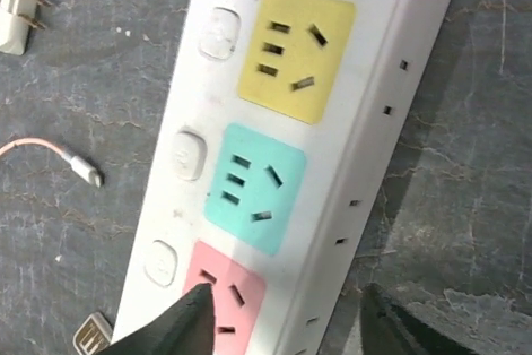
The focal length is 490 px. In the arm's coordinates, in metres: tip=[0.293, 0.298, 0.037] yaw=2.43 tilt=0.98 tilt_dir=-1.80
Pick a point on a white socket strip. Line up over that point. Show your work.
White socket strip: pixel (293, 143)
Where the gripper would land: (287, 292)
Offset right in the picture ≈ 0.003 m
Offset up in the picture ≈ 0.045 m
Picture right, in the arm's axes = (cos(yaw), sin(yaw)) = (cos(2.43), sin(2.43)) = (-0.757, 0.653)
Picture up, in the arm's axes = (-sin(yaw), cos(yaw)) = (-0.653, -0.757)
Move = offset right × picture right + offset up × picture up = 0.003 × (-0.757, 0.653) + 0.045 × (-0.653, -0.757) = (-0.032, -0.032) m
Goal = tip + move = (0.293, 0.298) + (-0.032, -0.032) = (0.261, 0.266) m
Distance to move = √((-0.032)² + (-0.032)²) = 0.045 m
Lined up before moving (within 0.02 m)? 0.045 ≥ 0.02, so no
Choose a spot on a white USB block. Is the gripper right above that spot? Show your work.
White USB block: pixel (0, 1)
Where the gripper would land: (287, 292)
Offset right in the picture ≈ -0.201 m
Offset up in the picture ≈ 0.138 m
Picture right, in the arm's axes = (cos(yaw), sin(yaw)) = (cos(2.43), sin(2.43)) = (-0.757, 0.653)
Picture up, in the arm's axes = (-sin(yaw), cos(yaw)) = (-0.653, -0.757)
Move = offset right × picture right + offset up × picture up = -0.201 × (-0.757, 0.653) + 0.138 × (-0.653, -0.757) = (0.062, -0.236) m
Goal = tip + move = (0.293, 0.298) + (0.062, -0.236) = (0.355, 0.062) m
Distance to move = √(0.062² + (-0.236)²) = 0.244 m
Lined up (within 0.02 m)? 0.244 ≥ 0.02, so no
